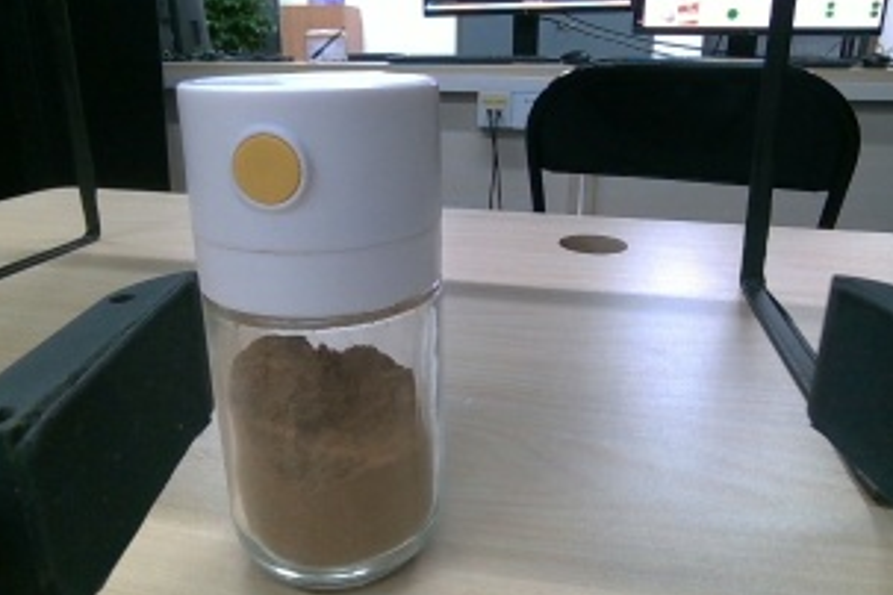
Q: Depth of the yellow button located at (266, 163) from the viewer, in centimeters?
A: 12.6 cm
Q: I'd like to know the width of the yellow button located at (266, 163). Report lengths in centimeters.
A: 1.4 cm
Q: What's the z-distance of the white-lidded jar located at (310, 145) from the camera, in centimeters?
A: 12.6 cm
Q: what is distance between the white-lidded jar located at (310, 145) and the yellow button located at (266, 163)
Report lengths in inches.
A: 0.4 in
